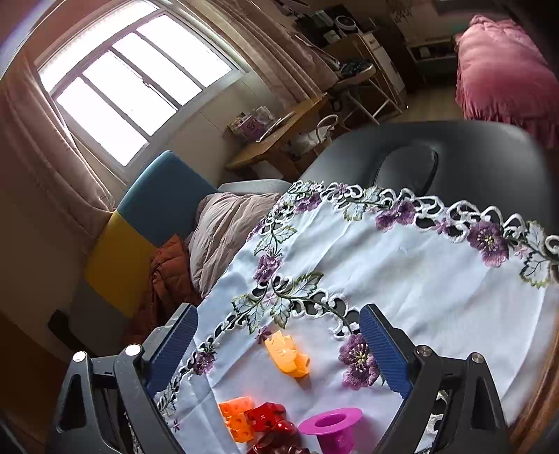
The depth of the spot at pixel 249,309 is 0.344 m.
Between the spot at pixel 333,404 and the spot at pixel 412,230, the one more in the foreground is the spot at pixel 333,404.
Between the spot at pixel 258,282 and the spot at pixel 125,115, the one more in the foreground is the spot at pixel 258,282.
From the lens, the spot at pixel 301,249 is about 0.350 m away.
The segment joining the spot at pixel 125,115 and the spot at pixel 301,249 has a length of 1.375 m.
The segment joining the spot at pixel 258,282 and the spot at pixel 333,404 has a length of 0.239 m.
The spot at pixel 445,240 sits 0.190 m from the camera.
